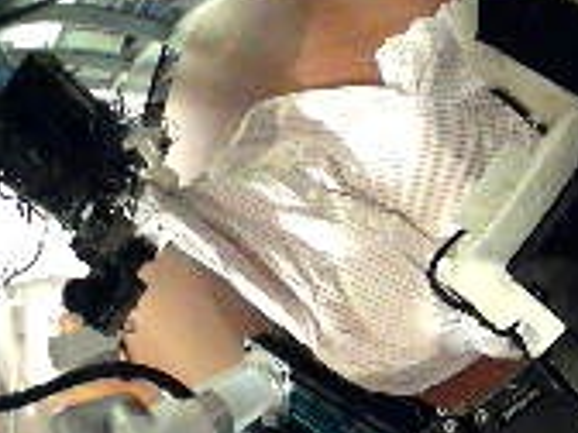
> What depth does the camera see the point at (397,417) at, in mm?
312 mm
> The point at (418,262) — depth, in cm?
21.5 cm
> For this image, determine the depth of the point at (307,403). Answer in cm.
41.4 cm
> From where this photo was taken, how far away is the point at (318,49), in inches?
14.0 in
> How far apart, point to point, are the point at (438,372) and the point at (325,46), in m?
0.442 m
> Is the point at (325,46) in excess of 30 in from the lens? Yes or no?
no
